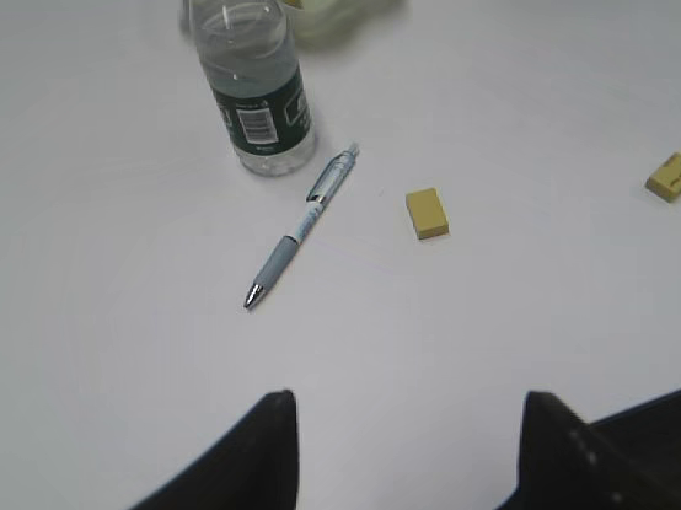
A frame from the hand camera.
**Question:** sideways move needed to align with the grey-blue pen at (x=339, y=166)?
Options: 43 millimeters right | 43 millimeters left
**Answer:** 43 millimeters left

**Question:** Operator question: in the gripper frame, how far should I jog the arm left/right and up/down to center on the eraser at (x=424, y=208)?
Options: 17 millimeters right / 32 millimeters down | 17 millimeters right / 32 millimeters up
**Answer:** 17 millimeters right / 32 millimeters down

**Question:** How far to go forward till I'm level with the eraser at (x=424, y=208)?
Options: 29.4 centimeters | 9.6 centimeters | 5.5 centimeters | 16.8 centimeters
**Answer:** 29.4 centimeters

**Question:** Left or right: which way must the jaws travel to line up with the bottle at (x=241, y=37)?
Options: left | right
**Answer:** left

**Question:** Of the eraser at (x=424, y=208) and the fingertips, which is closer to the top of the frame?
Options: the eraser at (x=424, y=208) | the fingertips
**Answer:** the eraser at (x=424, y=208)

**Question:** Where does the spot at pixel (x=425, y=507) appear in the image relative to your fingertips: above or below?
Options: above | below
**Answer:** below

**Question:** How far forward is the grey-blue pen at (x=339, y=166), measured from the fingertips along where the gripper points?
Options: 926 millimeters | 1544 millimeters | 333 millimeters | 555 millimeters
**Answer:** 333 millimeters

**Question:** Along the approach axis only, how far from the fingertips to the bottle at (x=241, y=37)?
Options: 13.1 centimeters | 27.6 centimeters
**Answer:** 27.6 centimeters

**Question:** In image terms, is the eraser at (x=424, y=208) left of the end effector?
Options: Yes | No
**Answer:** No

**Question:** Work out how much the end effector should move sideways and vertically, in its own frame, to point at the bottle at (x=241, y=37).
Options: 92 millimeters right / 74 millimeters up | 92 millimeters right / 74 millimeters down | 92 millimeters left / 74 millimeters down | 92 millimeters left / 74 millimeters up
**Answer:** 92 millimeters left / 74 millimeters up

